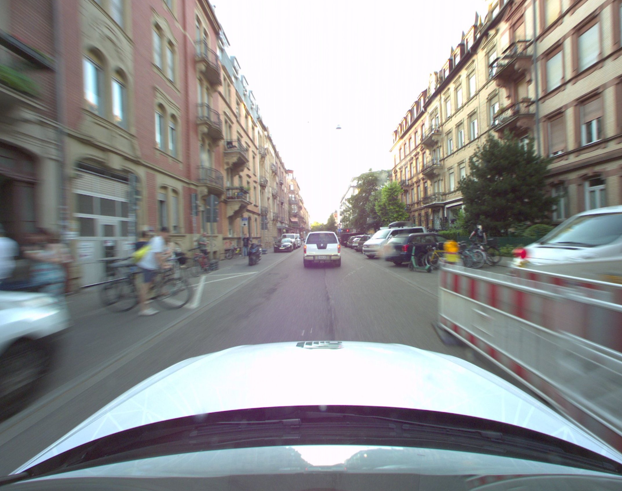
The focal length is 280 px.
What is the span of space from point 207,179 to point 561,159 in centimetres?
1978

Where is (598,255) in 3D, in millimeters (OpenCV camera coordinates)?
(5086, 169, 4909)

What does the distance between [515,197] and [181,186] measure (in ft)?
56.3

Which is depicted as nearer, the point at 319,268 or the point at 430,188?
the point at 319,268

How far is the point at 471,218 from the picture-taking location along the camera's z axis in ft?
56.5

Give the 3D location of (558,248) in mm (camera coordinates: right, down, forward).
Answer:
(4939, 63, 5538)

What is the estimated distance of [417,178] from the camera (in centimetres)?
3640

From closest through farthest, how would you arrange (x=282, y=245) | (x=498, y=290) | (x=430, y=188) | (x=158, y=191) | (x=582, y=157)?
(x=498, y=290)
(x=158, y=191)
(x=582, y=157)
(x=282, y=245)
(x=430, y=188)

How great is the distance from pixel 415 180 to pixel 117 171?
34.8 meters

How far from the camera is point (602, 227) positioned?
6423mm

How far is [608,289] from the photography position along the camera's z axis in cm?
275

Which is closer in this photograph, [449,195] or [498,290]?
[498,290]

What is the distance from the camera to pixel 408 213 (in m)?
39.7

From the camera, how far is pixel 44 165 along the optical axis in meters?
7.06

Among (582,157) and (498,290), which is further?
(582,157)

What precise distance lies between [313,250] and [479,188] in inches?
402

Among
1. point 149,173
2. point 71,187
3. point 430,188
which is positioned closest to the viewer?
point 71,187

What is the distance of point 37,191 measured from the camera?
705cm

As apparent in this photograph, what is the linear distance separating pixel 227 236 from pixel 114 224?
10540mm

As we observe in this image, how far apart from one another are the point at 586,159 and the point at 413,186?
24.9 meters

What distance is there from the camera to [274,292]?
7787 mm

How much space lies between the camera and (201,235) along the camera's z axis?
1578 cm

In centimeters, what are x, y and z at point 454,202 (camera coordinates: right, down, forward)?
(1386, -411, 2687)
